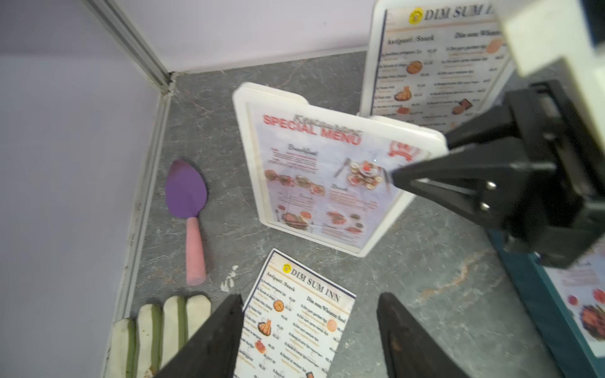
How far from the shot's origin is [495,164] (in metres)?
0.12

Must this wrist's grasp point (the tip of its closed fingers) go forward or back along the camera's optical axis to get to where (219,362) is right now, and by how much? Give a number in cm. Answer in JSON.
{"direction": "back", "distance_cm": 1.9}

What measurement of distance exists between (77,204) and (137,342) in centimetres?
21.6

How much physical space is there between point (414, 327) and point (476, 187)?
0.12 meters

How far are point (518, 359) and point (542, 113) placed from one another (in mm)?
309

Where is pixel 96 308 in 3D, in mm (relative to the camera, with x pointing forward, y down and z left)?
(333, 180, 328)

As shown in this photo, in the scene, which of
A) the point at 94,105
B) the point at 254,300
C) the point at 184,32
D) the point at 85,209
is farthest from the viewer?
the point at 184,32

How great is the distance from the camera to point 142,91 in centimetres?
47.0

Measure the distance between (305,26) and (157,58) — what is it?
35.0 cm

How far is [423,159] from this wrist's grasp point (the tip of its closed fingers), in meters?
0.13

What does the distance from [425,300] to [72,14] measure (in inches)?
27.49

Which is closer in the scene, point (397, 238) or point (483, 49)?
point (483, 49)

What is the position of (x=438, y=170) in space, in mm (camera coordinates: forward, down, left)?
(149, -10, -93)

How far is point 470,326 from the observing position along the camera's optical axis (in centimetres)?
28.3

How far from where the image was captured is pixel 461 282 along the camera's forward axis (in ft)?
0.99

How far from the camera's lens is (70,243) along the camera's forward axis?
0.31 m

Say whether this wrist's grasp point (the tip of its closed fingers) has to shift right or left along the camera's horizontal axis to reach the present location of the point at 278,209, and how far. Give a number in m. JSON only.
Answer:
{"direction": "left", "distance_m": 0.037}

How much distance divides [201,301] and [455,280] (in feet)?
1.21

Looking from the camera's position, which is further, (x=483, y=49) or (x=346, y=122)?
(x=483, y=49)

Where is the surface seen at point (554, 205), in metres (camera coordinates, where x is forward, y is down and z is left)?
(0.116, 0.010, -0.137)

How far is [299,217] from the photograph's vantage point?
0.29 meters

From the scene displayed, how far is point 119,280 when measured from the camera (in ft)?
1.19

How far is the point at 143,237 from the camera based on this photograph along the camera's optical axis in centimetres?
36.6

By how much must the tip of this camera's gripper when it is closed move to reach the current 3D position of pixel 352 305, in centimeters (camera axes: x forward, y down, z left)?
(20.6, 10.8, -6.7)

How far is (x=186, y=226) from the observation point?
1.198 feet

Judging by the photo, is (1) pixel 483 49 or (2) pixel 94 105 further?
(2) pixel 94 105

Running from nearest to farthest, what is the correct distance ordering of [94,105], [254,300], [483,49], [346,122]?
[346,122] < [483,49] < [254,300] < [94,105]
